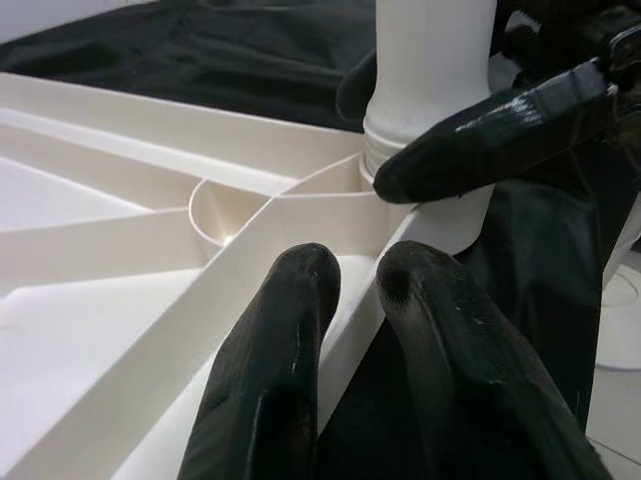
Point (414, 226) is how far from the camera, in inches? Answer: 6 inches.
Tell me the distance between point (532, 247) and point (414, 226). I need it in inches. Answer: Around 3 inches.
Would you say point (433, 127) or point (126, 145) is farther from the camera? Answer: Point (126, 145) is farther.
